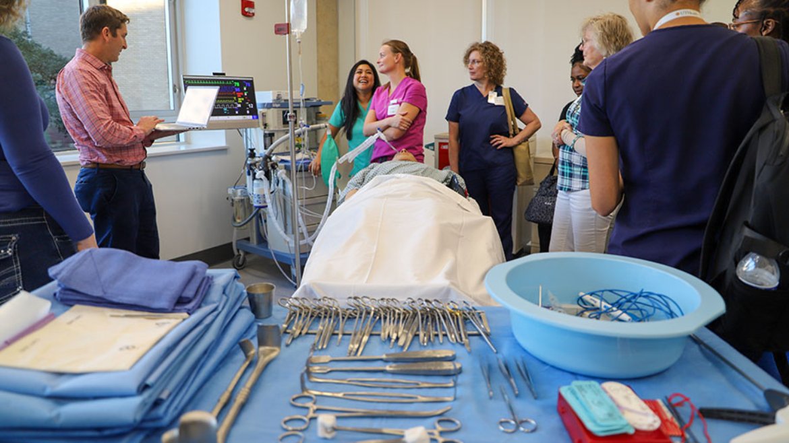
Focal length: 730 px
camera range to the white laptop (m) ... 3.14
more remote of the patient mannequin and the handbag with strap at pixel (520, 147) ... handbag with strap
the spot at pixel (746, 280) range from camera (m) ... 1.67
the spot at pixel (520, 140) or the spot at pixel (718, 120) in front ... spot at pixel (718, 120)
